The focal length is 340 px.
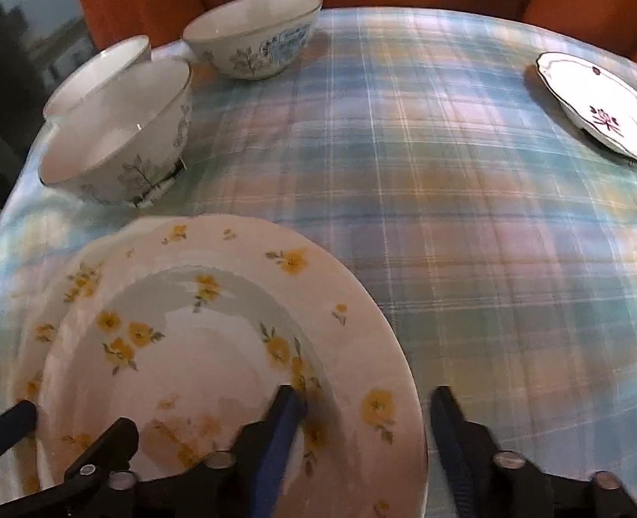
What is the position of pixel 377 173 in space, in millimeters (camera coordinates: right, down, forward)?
(36, -55, 213)

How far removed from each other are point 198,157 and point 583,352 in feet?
0.943

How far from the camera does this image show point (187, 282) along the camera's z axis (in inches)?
5.59

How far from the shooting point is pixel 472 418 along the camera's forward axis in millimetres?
137

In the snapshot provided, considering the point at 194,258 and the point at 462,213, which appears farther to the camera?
the point at 462,213

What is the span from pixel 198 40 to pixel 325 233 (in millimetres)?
190

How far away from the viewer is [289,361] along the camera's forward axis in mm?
122

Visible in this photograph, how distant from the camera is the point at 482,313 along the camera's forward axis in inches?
6.34

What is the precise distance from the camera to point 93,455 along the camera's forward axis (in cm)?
8.7

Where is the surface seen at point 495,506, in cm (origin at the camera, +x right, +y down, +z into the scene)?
(3.8, 5.4, 5.3)

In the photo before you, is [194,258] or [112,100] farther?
[112,100]

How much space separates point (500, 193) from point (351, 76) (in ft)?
0.556

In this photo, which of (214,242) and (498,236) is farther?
(498,236)

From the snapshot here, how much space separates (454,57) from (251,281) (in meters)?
0.314

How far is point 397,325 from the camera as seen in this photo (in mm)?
164

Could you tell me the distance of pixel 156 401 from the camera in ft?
0.452

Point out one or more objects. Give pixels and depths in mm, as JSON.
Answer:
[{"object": "small scalloped plate", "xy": [609, 106], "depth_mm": 238}, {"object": "blue-and-yellow plaid tablecloth", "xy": [504, 273], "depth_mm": 171}]

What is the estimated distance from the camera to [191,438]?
0.127 metres
